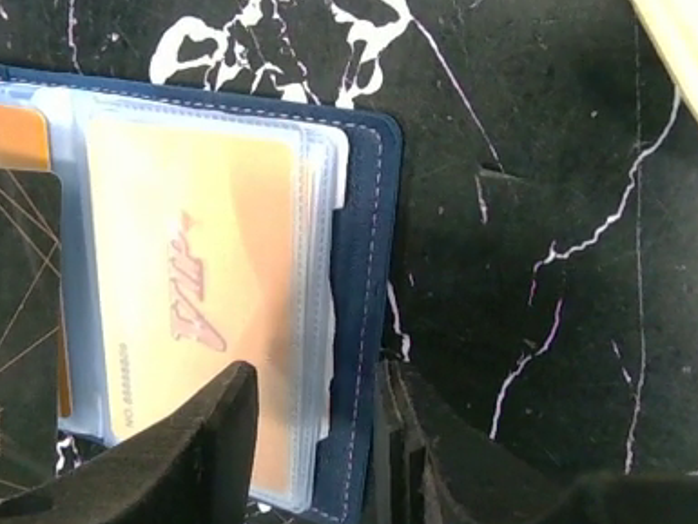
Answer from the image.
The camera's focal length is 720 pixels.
(1) What's the depth to point column 513, row 387 in cm?
Solution: 15.4
(2) Which is nearer in depth, point column 468, row 93 or point column 13, row 37?
Solution: point column 468, row 93
(3) What's the spatial distance between point column 513, row 387 and point column 359, row 390 in cm?
Solution: 3.5
(4) how far away is point column 9, row 58 from the camera in this shot
(in cm)
Solution: 17.9
